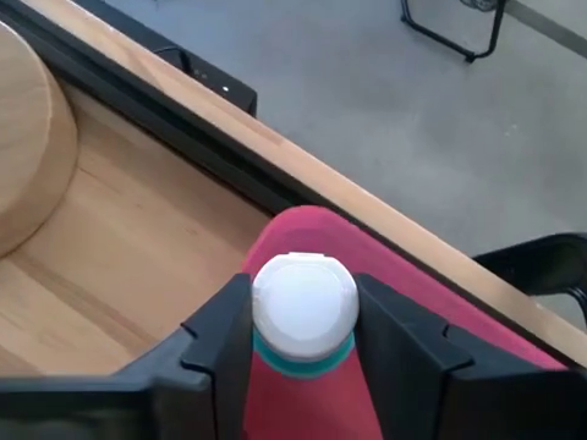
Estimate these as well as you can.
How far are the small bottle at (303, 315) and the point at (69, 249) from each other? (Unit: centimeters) roughly 16.0 cm
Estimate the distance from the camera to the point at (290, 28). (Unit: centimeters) I'd say 129.9 cm.
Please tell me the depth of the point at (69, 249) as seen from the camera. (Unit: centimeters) Roughly 19.8 cm.
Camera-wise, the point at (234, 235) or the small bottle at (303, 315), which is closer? The small bottle at (303, 315) is nearer the lens.
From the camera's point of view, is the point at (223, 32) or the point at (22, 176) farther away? The point at (223, 32), it's more distant.
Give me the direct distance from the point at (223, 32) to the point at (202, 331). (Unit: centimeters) Around 136.6 cm, point to point.
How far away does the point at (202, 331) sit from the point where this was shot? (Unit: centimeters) Its depth is about 6.9 cm.
